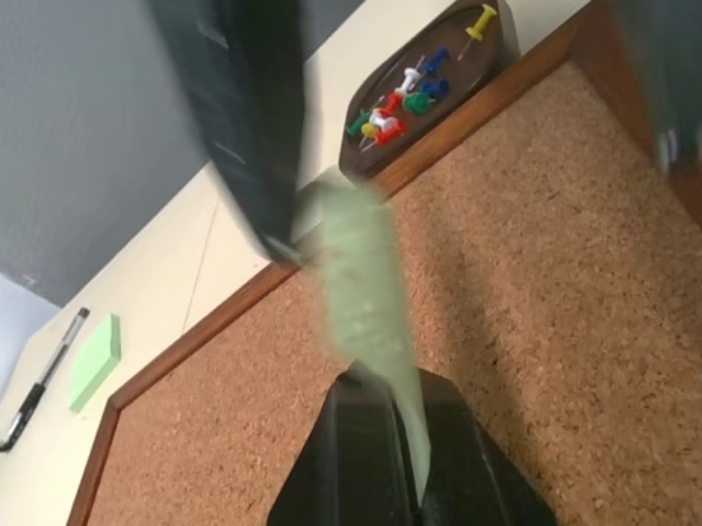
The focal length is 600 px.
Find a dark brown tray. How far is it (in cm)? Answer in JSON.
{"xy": [480, 65], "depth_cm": 23.0}
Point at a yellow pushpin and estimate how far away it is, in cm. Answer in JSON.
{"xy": [490, 12], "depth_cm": 23.8}
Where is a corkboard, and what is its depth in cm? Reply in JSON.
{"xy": [601, 340], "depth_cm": 12.4}
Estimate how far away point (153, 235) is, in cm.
57.8
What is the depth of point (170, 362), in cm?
29.3
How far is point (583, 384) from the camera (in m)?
0.122
